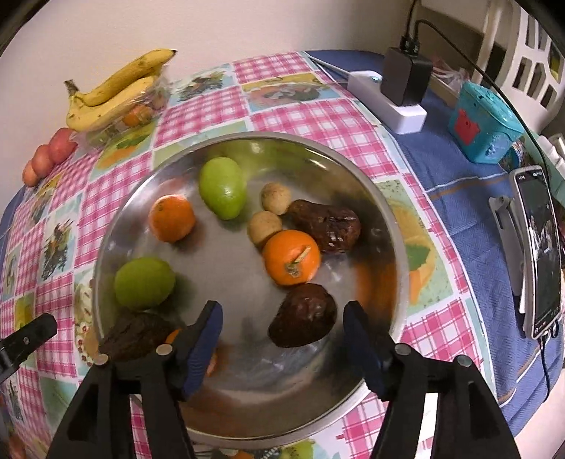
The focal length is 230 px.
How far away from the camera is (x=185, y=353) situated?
69mm

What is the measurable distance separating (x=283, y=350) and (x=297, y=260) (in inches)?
2.47

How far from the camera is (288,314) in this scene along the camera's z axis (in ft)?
0.398

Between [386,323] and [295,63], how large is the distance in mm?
404

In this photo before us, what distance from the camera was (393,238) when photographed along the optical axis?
13.0 centimetres

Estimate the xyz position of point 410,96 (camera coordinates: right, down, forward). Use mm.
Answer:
(141, -151, 191)

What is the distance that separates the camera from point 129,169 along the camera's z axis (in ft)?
0.733

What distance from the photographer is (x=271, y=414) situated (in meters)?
0.102

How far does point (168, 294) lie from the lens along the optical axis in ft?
0.479

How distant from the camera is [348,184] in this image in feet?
0.523

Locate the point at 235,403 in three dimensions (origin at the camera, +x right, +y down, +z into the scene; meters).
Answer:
(-0.031, 0.113, 0.114)

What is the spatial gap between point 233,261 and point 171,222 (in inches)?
2.24

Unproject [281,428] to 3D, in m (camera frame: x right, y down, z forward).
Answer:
(0.000, 0.107, 0.088)

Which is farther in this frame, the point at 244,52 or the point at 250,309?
the point at 244,52

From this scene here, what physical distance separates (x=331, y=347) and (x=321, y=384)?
1.02 inches

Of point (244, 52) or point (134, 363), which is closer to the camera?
point (134, 363)

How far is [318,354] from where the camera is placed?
0.131 m

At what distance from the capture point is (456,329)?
12.4 centimetres

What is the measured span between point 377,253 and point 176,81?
46.7 cm

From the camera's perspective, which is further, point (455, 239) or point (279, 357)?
point (455, 239)

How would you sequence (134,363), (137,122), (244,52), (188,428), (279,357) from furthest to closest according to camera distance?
(244,52), (137,122), (279,357), (188,428), (134,363)

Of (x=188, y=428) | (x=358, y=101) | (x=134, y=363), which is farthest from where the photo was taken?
(x=358, y=101)
